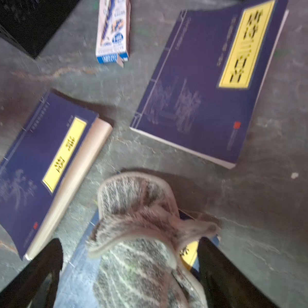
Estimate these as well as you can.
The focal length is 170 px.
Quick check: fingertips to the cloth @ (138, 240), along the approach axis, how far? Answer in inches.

Roughly 1.6 inches.

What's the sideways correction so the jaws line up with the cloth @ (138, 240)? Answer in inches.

Right 0.3 inches.

